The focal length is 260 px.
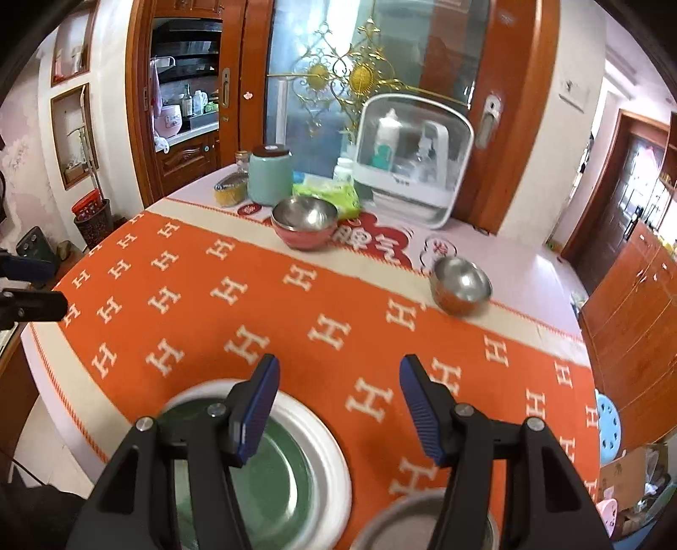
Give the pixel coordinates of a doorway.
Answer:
[186, 89]

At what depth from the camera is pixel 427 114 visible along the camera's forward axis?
45.1 centimetres

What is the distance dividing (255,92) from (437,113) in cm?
56.2

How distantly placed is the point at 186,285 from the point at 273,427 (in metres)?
0.29

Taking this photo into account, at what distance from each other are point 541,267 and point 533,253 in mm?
66

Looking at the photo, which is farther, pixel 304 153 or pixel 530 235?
pixel 304 153

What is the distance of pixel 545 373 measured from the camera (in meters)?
0.33

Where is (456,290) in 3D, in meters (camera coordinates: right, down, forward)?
(0.198, -0.001, 0.406)

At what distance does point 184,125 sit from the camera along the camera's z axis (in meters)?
1.18

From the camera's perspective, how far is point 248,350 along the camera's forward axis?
31.6 cm

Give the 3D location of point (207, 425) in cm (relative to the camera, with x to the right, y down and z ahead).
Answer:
(-4.2, 4.3, 6.6)

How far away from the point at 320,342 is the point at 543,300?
519 millimetres

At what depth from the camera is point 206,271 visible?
1.334 feet

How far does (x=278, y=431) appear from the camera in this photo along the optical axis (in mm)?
217

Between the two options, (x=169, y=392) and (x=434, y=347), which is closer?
(x=169, y=392)

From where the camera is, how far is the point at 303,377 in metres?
0.30

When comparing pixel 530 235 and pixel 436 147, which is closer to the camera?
pixel 436 147

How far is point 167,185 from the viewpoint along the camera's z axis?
3.953 ft
